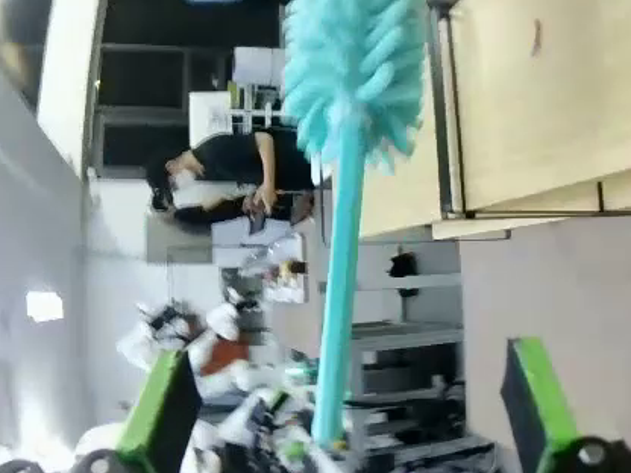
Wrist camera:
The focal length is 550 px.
**Question:** So how far away from us is the point at (x=605, y=387) in this picture, in metres? A rough figure will do. Number only.
**Answer:** 0.7

**Question:** Distance of the point at (x=204, y=40) from the lens, in metres? A rough figure will do. Number only.
**Answer:** 6.9

**Question:** What's the distance to the point at (x=411, y=266) from the camera position, in metres? A rough figure will do. Number only.
**Answer:** 3.4

**Question:** How far apart are the point at (x=113, y=247) and the point at (x=605, y=387) in real space, point to point, in metres? A rough figure will do. Number only.
**Answer:** 6.6

**Question:** distance from camera to the point at (x=113, y=247), in metres? A rough figure will do. Number only.
**Answer:** 6.6

**Question:** What is the depth value of the point at (x=53, y=454), in metres? A rough figure will do. Number only.
**Answer:** 4.2

**Question:** Which object, the point at (x=480, y=440) or the point at (x=102, y=294), has more distance to the camera?
**Answer:** point at (x=102, y=294)

**Question:** How far is the point at (x=480, y=440) located from the point at (x=411, y=266), in metres? A rough figure will do. Number only.
**Answer:** 1.2

